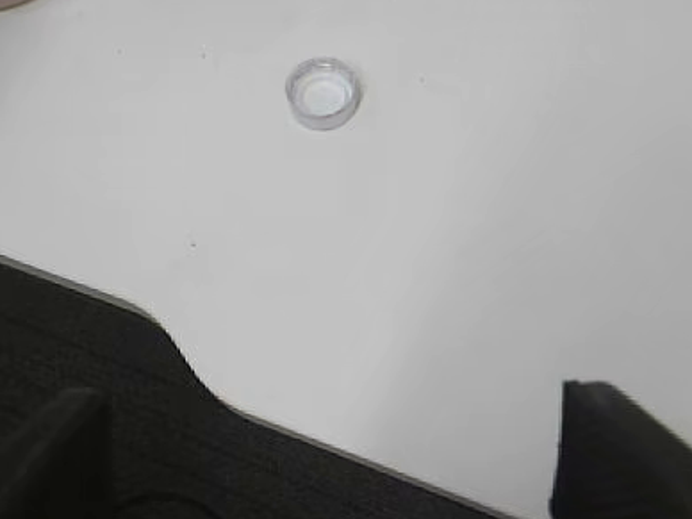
A string stretched from the surface at (405, 50) to the surface at (334, 252) would measure 9.7 cm.
The surface at (405, 50) lies at roughly 37.9 cm from the camera.
Straight-line distance, the surface at (642, 222) to the surface at (277, 373): 15.3 cm.
The distance between the lens and the surface at (642, 222) is 34.1 cm.
The depth of the surface at (252, 354) is 33.8 cm.
The estimated distance from the surface at (439, 205) to the surface at (252, 354) is 9.5 cm.
